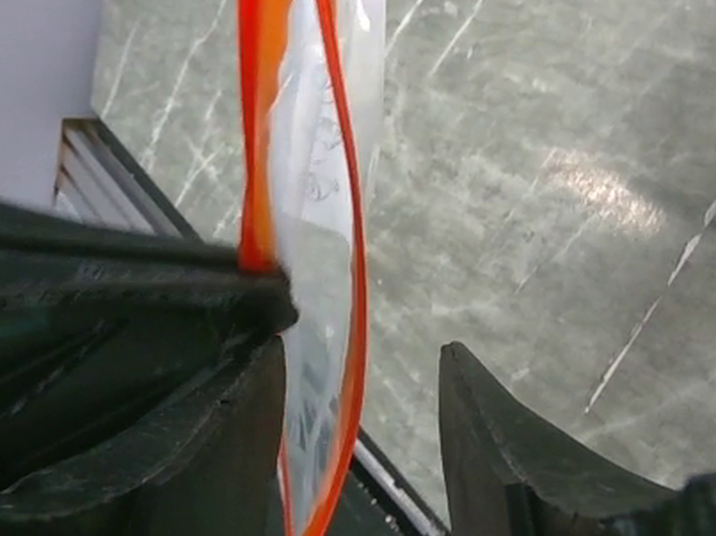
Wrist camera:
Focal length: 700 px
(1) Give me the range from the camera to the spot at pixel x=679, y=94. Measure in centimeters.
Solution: It's 24 cm away.
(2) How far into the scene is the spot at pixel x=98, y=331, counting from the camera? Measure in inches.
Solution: Close to 5 in.
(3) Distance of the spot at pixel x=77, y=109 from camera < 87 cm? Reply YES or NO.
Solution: YES.
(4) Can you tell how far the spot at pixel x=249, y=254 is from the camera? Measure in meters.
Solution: Estimated at 0.14 m.
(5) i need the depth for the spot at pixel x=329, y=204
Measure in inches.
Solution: I'd estimate 5 in.
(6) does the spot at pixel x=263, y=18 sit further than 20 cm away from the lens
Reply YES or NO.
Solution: NO.
